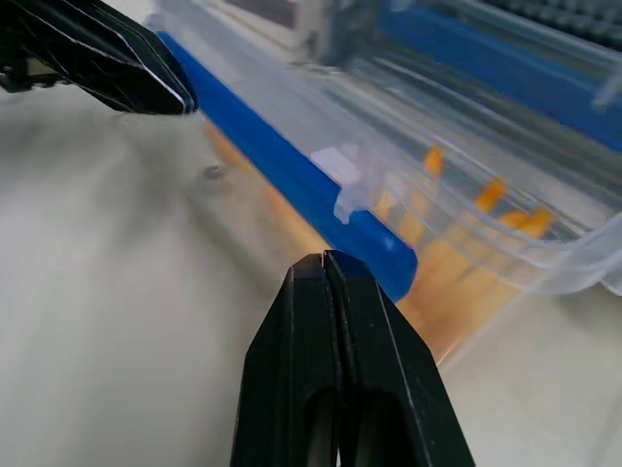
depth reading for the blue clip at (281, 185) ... 0.116 meters.
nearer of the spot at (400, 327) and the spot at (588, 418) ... The spot at (400, 327).
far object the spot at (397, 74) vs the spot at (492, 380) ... The spot at (397, 74).
